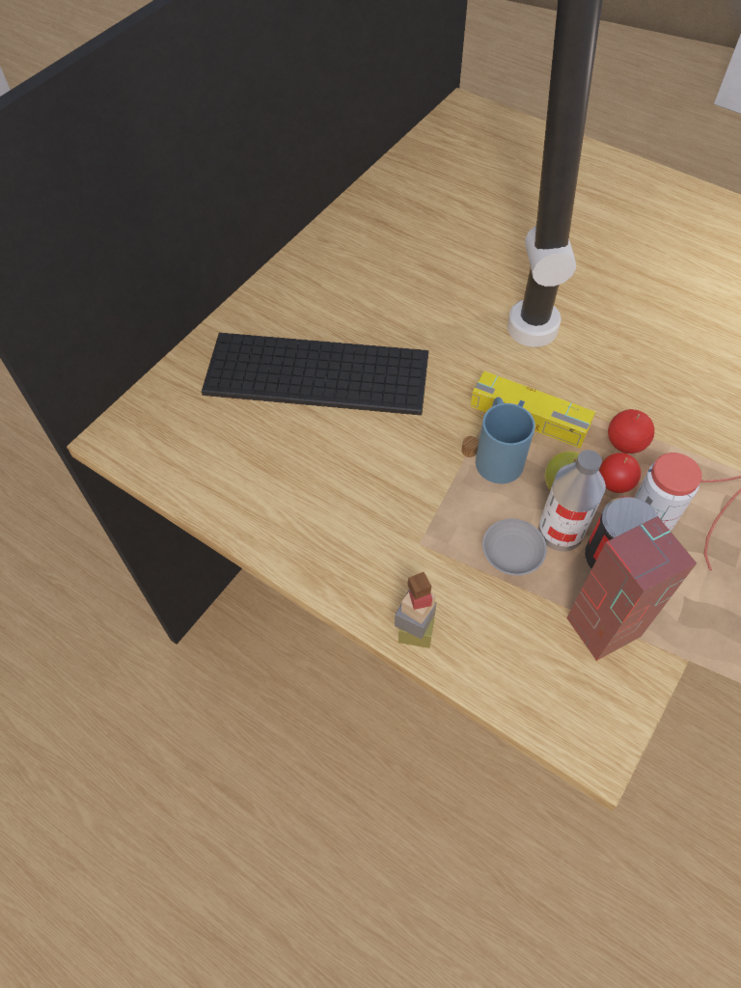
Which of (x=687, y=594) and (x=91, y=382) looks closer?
(x=687, y=594)

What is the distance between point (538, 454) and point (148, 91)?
0.743 meters

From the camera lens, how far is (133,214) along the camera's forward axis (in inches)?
43.69

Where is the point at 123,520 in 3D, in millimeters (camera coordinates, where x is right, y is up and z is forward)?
(-459, -49, 1468)

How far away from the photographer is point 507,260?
144.4 cm

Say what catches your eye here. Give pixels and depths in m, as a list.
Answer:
- box [629, 587]: 0.879 m

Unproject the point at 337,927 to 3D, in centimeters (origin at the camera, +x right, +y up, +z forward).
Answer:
(-6.8, -88.4, 160.6)

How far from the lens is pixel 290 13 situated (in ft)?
3.862

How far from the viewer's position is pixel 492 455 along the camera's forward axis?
1.136 metres

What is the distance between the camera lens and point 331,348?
1.312 metres

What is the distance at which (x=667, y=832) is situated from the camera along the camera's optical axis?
1.696m

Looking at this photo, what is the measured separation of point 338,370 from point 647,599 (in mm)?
628

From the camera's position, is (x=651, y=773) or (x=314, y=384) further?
(x=651, y=773)

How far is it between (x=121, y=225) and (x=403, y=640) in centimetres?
69.3

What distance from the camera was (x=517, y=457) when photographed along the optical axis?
44.64 inches

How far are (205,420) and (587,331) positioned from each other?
26.01 inches

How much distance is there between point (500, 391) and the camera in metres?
1.229

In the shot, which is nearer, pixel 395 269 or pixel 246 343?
pixel 246 343
